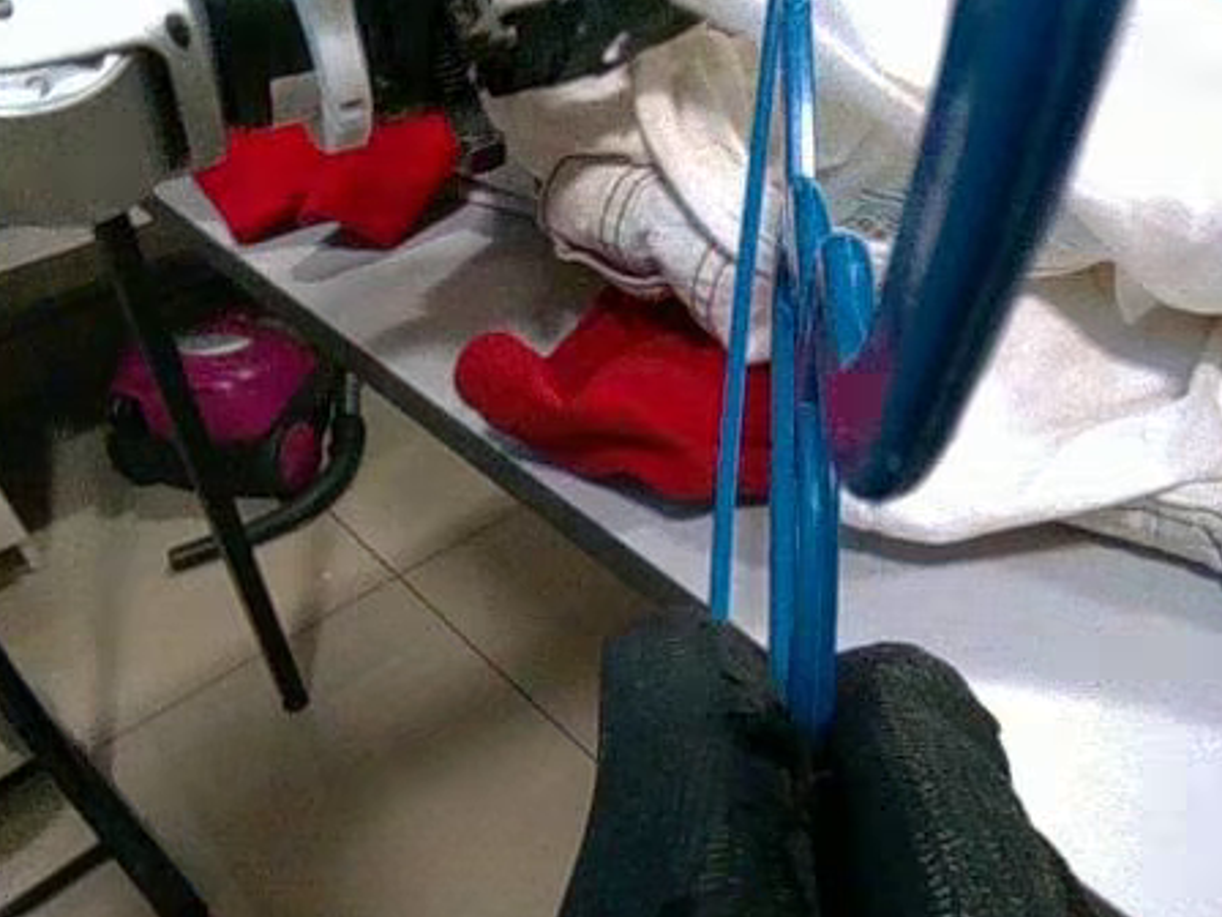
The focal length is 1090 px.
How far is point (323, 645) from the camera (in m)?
1.282
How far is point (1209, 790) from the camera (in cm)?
26.2
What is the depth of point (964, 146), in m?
0.047
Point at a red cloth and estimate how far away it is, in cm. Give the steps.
Position in the image: (274, 184)
Endpoints: (210, 198), (451, 176)
Apparent span = sqrt((451 - 210)^2 + (198 - 176)^2) = 242 px
Real span: about 10.4 cm
Depth = focal length * real span / apparent span = 1090 * 10.4 / 242 = 46.8 cm
